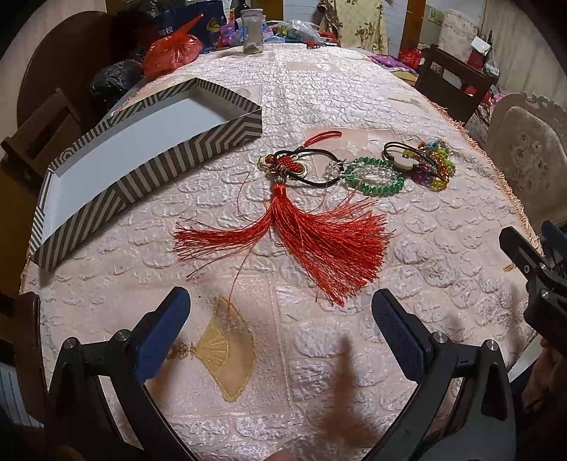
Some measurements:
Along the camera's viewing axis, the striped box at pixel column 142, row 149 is 9.7 in out.
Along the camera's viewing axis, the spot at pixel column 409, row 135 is 10.3 in out.
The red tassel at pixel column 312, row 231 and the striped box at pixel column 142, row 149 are 10.2 in apart.
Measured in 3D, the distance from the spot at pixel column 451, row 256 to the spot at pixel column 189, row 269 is 9.3 in.
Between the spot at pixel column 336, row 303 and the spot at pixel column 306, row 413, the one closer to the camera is the spot at pixel column 306, row 413.
